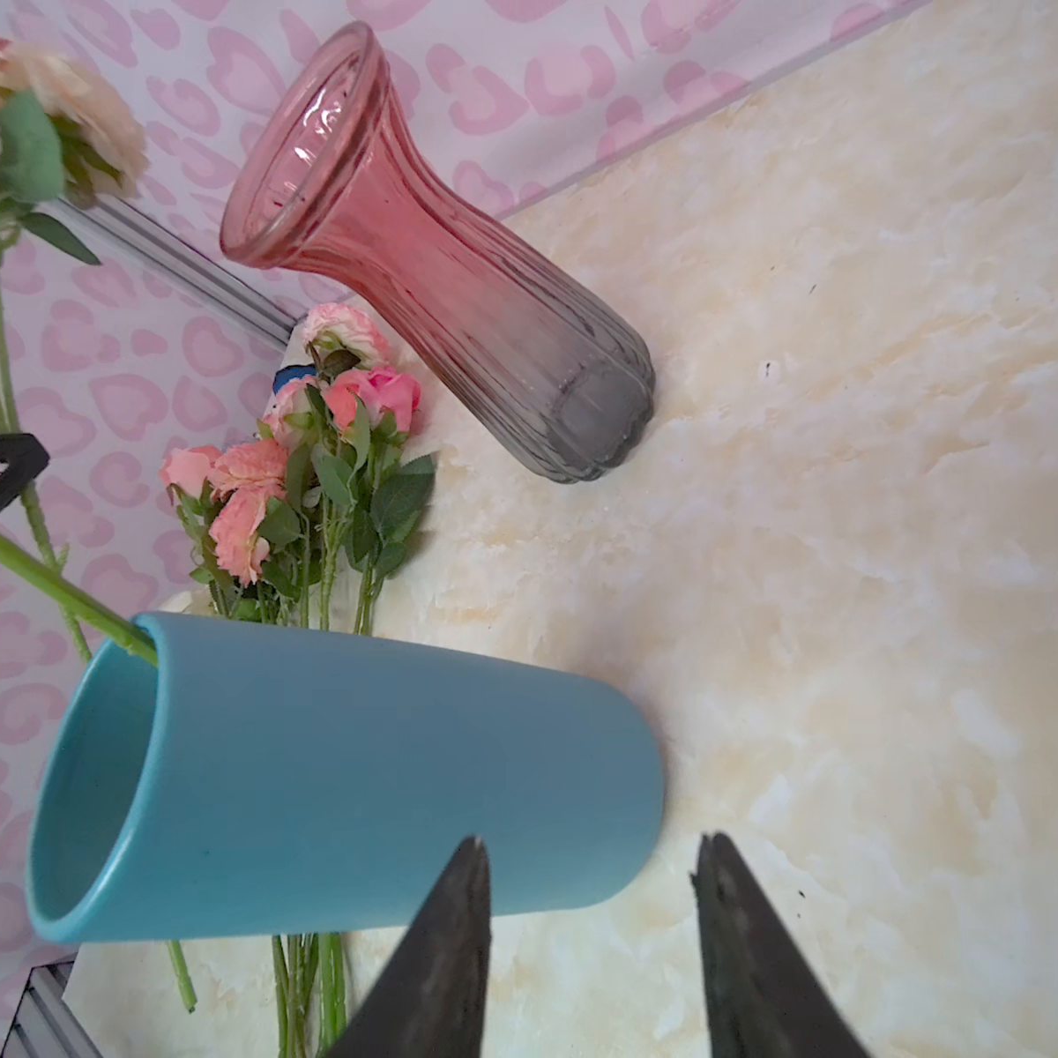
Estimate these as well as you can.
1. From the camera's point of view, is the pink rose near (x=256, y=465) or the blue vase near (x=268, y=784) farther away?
pink rose
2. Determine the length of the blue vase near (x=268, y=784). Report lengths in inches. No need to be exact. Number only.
9
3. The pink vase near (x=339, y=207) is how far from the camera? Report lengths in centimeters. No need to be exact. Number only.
22
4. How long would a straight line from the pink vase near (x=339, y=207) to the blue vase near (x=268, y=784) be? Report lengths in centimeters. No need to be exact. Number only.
18
